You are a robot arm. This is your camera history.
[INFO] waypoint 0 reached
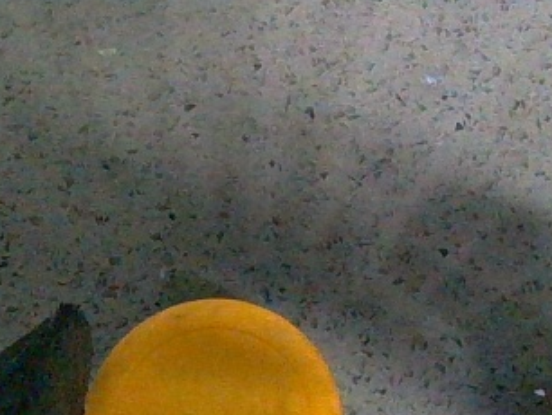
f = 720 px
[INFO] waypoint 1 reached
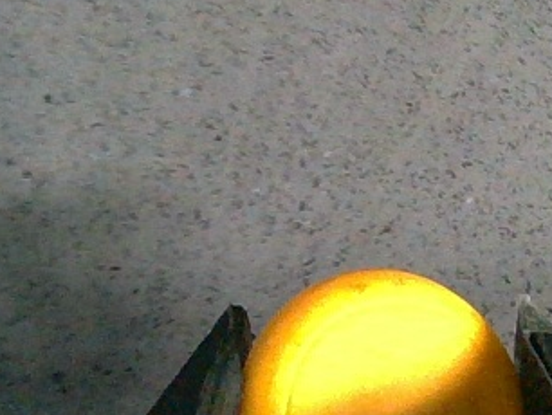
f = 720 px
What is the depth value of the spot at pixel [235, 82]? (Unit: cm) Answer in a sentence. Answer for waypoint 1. It's about 26.0 cm away.
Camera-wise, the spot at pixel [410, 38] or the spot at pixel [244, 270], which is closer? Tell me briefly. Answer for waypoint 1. Going with the spot at pixel [244, 270].
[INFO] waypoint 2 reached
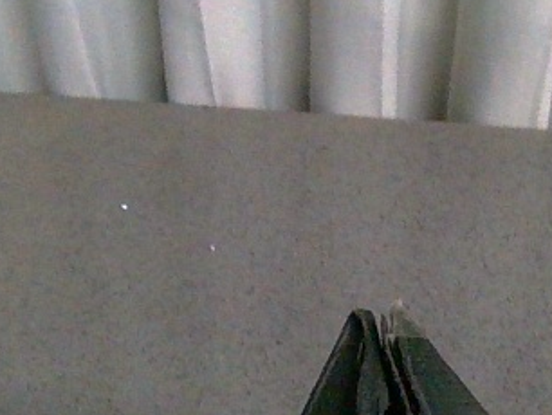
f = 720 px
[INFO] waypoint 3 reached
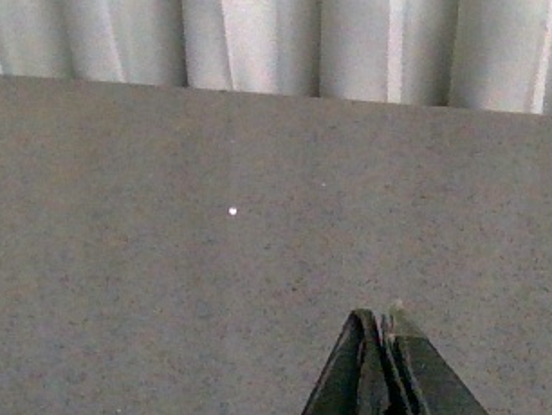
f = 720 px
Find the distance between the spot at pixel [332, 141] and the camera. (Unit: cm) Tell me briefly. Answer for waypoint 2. 64.1 cm or so.
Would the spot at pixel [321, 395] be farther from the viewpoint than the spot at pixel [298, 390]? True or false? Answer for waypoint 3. false
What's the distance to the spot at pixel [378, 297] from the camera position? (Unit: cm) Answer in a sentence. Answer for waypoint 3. The spot at pixel [378, 297] sits about 47.5 cm away.
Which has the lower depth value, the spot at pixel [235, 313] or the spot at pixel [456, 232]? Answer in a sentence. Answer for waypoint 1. The spot at pixel [235, 313] is closer.
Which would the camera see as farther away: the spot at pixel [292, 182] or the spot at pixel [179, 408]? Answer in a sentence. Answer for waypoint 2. The spot at pixel [292, 182] is deeper.
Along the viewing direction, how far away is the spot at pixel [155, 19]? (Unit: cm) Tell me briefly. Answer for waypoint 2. Close to 63.8 cm.
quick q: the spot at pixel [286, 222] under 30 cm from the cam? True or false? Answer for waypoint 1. true
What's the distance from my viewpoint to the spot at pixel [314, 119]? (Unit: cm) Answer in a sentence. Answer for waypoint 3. I'd estimate 69.3 cm.
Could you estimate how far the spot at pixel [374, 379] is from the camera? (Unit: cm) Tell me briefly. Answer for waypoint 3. Roughly 8.3 cm.
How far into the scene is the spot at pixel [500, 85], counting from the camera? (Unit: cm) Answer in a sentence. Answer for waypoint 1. It's roughly 28.4 cm from the lens.
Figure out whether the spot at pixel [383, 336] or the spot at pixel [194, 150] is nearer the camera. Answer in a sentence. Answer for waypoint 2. The nearer one is the spot at pixel [383, 336].
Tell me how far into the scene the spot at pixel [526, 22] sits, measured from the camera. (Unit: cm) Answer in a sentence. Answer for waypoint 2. I'd say 57.8 cm.
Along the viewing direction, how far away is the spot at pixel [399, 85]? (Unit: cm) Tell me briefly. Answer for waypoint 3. Looks like 69.9 cm.
